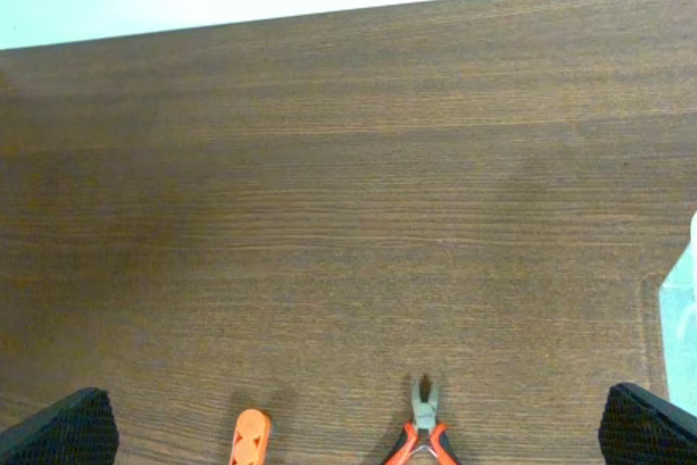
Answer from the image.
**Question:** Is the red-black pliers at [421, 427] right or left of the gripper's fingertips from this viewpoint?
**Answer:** Right

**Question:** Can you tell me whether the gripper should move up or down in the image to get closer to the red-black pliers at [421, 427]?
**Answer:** Down

